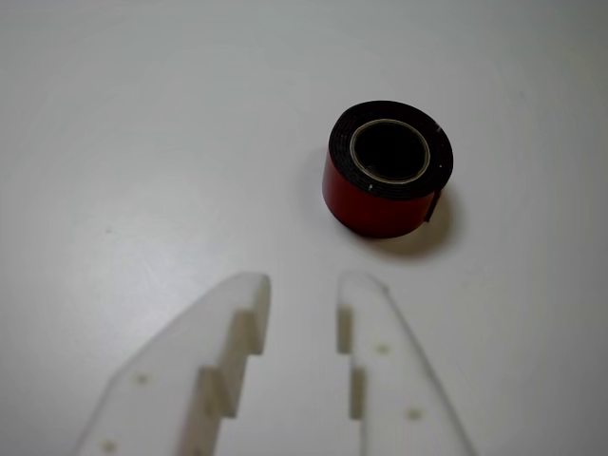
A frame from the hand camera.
In camera coordinates, the surface at column 375, row 245 has a depth of 252 millimetres.
Along the camera's viewing axis, the surface at column 424, row 238 is 255 millimetres out.
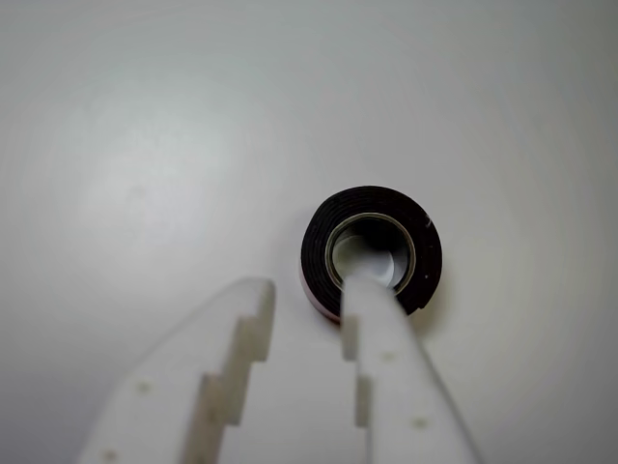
In camera coordinates, the surface at column 180, row 273 has a depth of 191 millimetres.
Along the camera's viewing axis, the surface at column 141, row 298 is 189 millimetres out.
